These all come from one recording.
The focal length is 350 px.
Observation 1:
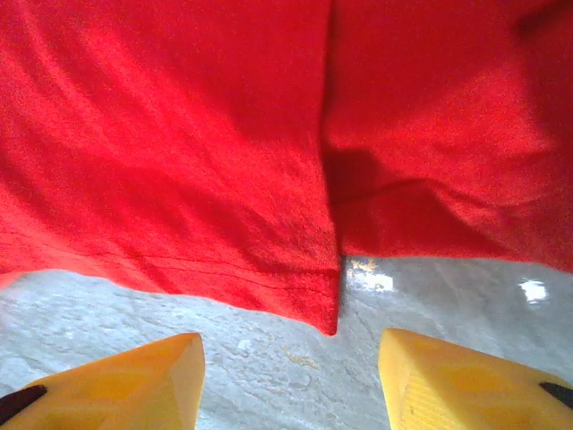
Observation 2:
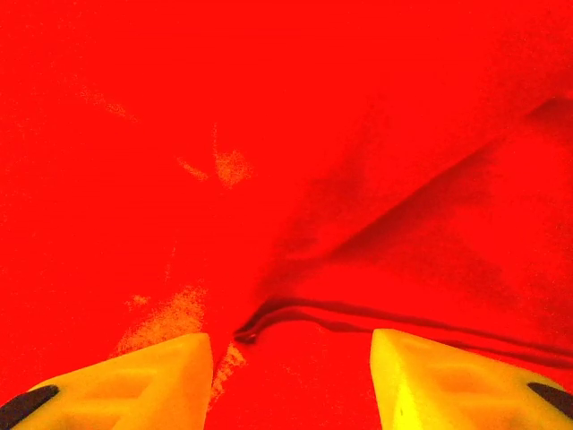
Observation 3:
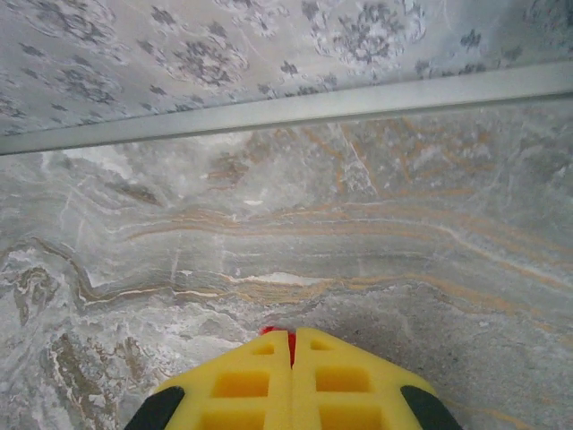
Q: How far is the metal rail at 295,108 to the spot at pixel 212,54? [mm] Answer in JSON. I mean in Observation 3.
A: {"estimate_mm": 69}
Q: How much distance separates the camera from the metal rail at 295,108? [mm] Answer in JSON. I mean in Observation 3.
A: {"estimate_mm": 264}
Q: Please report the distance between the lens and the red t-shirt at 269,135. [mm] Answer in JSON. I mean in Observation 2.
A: {"estimate_mm": 137}
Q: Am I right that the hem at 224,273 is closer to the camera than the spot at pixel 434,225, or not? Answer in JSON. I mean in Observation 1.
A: {"estimate": false}
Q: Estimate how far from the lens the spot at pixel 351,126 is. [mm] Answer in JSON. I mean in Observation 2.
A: {"estimate_mm": 126}
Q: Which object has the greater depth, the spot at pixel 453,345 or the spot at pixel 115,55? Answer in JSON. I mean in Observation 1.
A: {"estimate": "spot at pixel 115,55"}
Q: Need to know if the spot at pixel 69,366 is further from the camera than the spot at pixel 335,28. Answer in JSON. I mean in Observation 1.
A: {"estimate": true}
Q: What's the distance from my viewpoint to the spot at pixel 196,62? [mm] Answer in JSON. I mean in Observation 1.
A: {"estimate_mm": 100}
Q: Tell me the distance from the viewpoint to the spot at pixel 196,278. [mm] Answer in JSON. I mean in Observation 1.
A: {"estimate_mm": 130}
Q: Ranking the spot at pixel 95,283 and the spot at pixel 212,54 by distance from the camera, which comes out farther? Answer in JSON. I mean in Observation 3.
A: {"estimate": "spot at pixel 95,283"}
